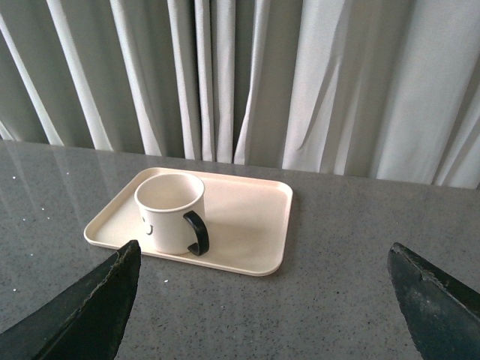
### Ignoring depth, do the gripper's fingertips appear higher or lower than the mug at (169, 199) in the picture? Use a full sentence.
In the picture, the gripper's fingertips appear lower than the mug at (169, 199).

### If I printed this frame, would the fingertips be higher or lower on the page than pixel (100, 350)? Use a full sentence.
The fingertips are higher in the frame.

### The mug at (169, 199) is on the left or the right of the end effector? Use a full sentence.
With respect to the fingers, the mug at (169, 199) is located on the left.

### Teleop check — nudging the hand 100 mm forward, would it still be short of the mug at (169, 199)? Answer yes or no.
Yes.

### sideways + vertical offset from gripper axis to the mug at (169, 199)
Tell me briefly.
Go 120 mm left and 185 mm down.

